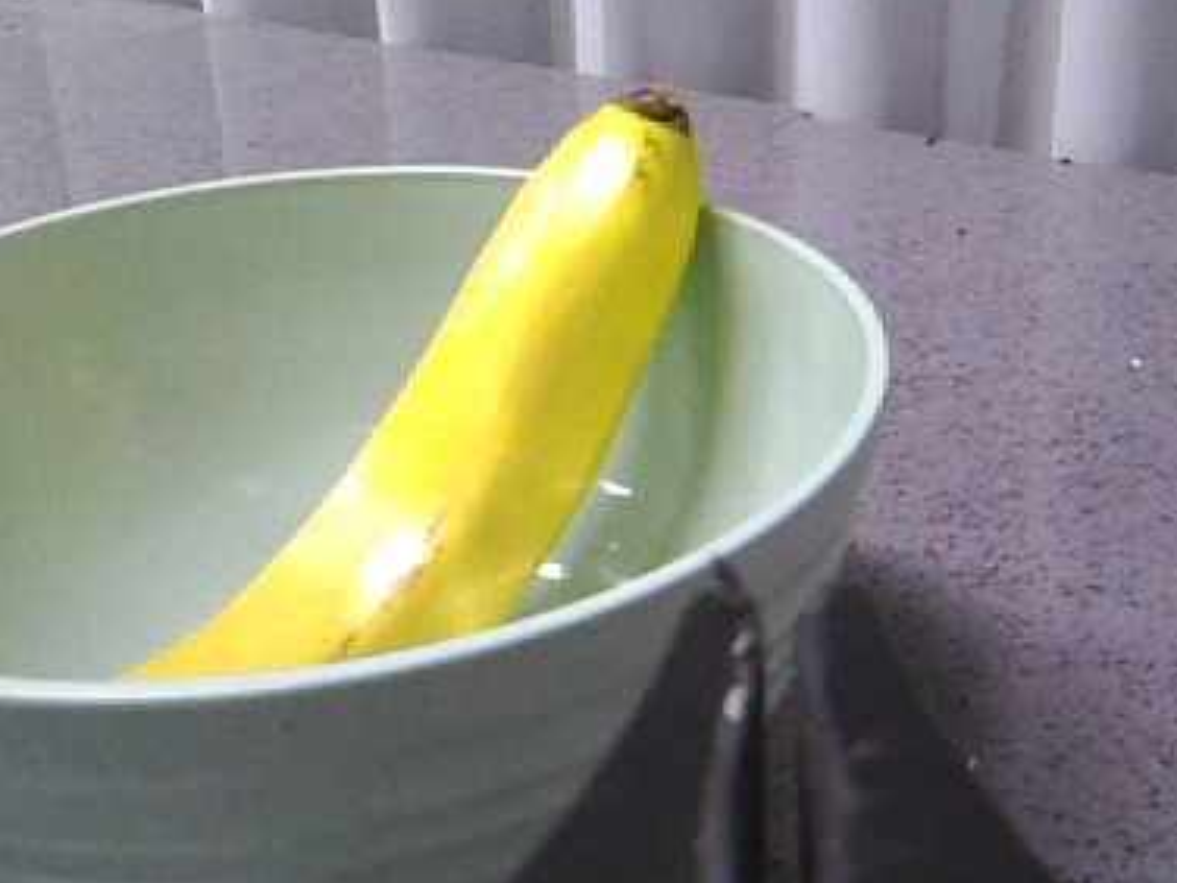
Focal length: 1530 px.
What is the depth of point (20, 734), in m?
0.180
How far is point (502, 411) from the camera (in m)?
0.293
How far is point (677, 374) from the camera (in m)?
0.335
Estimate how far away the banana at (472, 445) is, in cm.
30.5
